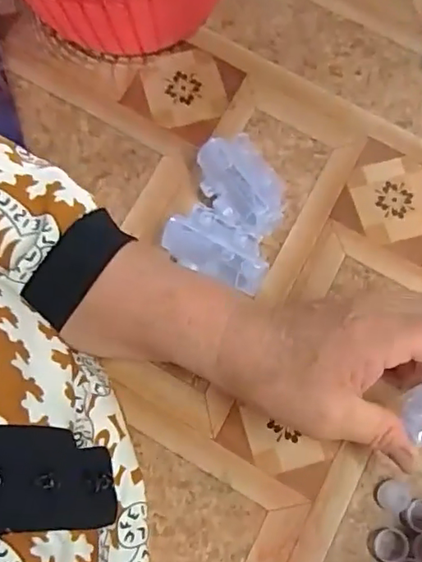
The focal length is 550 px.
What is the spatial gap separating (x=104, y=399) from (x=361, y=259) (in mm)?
194

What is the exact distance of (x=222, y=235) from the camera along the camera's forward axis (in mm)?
368

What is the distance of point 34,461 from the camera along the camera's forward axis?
9.08 inches

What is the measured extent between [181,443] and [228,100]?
261 millimetres

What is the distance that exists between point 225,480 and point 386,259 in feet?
0.607

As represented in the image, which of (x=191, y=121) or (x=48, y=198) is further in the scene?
(x=191, y=121)

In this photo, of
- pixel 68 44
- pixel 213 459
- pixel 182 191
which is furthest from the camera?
pixel 68 44

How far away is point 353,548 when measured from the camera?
29.9 centimetres

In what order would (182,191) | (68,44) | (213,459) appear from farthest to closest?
(68,44)
(182,191)
(213,459)

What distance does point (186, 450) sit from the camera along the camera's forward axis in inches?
13.31

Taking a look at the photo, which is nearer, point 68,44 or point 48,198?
point 48,198

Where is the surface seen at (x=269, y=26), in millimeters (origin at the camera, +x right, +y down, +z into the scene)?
(51, -189, 475)

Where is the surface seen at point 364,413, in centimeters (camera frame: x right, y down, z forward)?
(8.3, 7.2, 27.8)

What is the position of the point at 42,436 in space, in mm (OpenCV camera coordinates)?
(-71, 68, 239)

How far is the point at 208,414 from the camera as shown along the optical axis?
0.345 metres

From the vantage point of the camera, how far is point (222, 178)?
38.9 cm

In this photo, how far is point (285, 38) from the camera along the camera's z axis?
468mm

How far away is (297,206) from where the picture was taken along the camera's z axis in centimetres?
40.3

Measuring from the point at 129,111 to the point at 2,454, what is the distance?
301 mm

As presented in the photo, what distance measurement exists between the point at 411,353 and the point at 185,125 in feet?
0.843

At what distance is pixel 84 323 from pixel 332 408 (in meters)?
0.154

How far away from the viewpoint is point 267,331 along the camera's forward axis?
0.289 m

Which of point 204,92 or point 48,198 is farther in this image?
point 204,92
